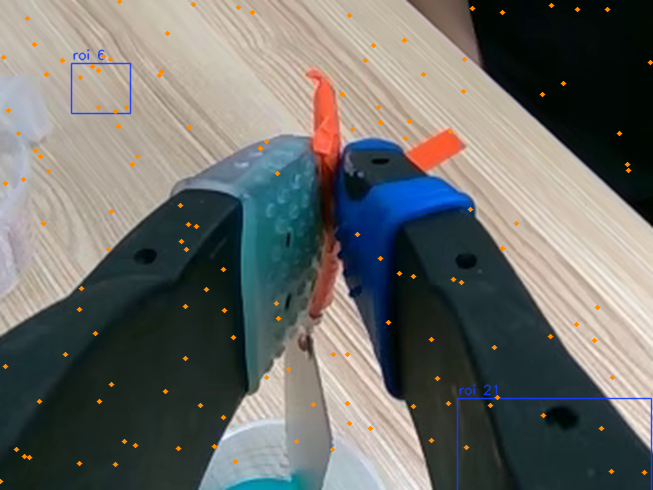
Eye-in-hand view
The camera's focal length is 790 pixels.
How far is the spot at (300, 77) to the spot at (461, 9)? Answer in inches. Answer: 8.7
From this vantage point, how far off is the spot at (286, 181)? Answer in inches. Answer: 4.5
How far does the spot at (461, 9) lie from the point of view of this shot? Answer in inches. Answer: 27.7
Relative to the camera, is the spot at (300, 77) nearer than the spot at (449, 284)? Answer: No.
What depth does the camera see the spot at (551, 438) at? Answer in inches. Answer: 2.5
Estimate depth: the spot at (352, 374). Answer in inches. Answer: 18.0
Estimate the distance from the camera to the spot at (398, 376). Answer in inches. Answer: 4.4
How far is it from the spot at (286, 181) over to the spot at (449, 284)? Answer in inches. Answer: 1.5
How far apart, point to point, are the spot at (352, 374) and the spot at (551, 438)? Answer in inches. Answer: 15.6
